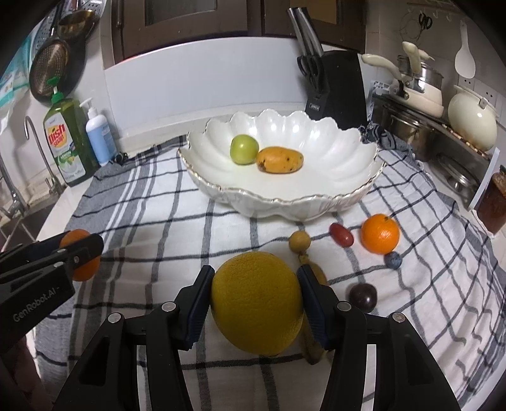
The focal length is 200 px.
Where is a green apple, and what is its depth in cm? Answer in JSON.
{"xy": [244, 149], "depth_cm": 28.5}
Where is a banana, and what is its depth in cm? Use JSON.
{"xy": [311, 345], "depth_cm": 11.2}
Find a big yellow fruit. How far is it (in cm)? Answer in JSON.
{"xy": [257, 303], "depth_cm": 8.3}
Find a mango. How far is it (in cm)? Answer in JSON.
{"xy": [280, 160], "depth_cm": 26.8}
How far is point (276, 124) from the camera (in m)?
0.353
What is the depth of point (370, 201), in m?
0.255
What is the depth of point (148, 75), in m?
0.321
